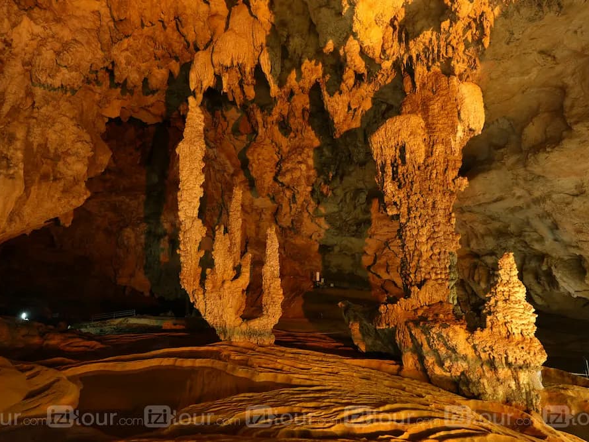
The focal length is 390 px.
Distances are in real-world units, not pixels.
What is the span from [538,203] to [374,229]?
5.67m

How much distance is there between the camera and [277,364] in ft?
24.6

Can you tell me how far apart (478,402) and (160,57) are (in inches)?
483

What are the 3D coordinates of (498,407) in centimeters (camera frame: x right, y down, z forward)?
(336, 307, 650)

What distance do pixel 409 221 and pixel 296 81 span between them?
601 cm

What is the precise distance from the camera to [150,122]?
15.9m

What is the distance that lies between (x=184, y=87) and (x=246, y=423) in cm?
1204

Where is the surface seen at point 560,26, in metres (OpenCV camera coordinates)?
(5.10, -3.73, 7.61)

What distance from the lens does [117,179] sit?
18.4 m

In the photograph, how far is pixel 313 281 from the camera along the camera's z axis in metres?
17.9

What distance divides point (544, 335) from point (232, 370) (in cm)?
1189

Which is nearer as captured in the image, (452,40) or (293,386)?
(293,386)

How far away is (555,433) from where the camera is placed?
18.9 ft

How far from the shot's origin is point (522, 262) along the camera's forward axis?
42.6ft

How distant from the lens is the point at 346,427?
482 cm

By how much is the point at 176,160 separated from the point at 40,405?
46.9ft

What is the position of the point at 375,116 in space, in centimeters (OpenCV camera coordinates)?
(239, -311, 1159)

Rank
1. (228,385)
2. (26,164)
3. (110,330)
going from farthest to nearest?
1. (110,330)
2. (26,164)
3. (228,385)

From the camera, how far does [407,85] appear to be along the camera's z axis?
351 inches

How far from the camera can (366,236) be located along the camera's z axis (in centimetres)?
1578

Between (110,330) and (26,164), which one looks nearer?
(26,164)

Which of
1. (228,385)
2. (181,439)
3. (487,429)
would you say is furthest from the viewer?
(228,385)

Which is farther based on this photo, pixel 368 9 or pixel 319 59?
pixel 319 59
